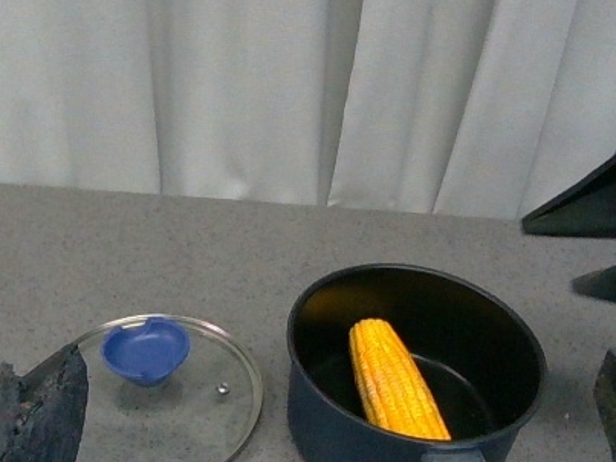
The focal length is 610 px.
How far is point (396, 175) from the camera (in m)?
0.697
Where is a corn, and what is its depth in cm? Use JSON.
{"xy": [398, 400], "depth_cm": 38.9}
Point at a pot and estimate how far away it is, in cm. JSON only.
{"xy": [480, 360], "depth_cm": 45.9}
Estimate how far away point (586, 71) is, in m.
0.629
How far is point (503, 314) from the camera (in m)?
0.430
